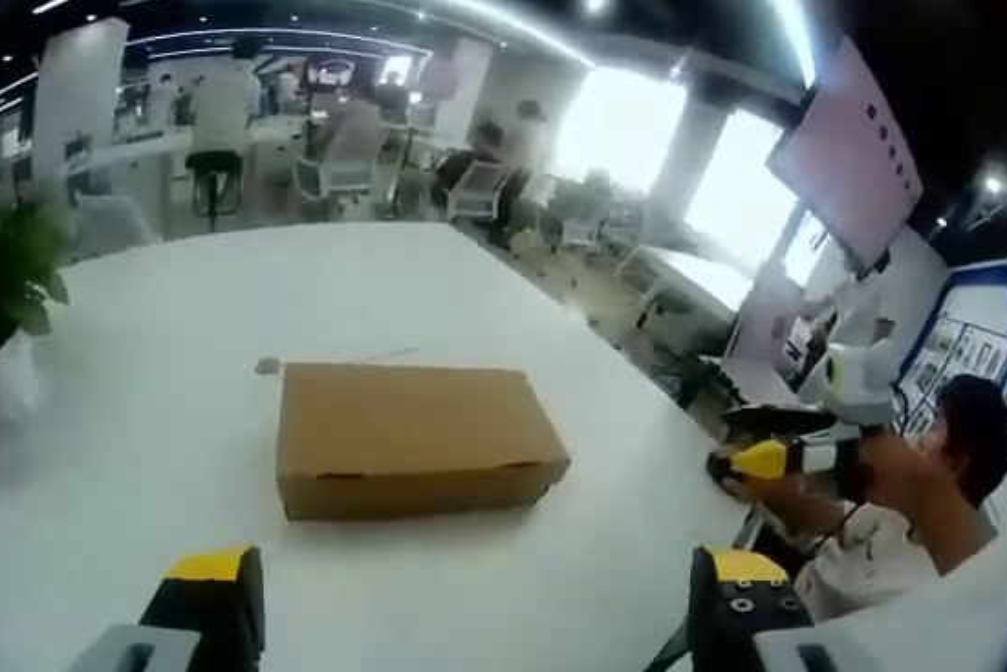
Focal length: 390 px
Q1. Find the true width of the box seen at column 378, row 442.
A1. 0.165 m

